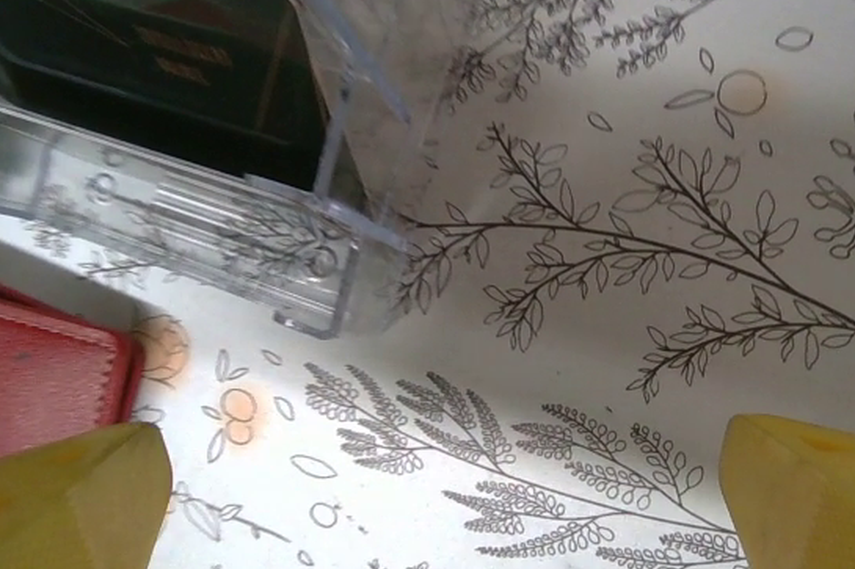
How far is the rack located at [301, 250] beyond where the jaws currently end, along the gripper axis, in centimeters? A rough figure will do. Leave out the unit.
6

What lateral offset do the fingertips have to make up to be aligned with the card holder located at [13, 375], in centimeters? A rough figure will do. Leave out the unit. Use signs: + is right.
-10

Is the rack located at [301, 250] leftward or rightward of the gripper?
left

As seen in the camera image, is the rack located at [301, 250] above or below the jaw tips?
above

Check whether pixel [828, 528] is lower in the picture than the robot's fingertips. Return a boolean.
true

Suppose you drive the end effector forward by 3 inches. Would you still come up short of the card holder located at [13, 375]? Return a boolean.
false

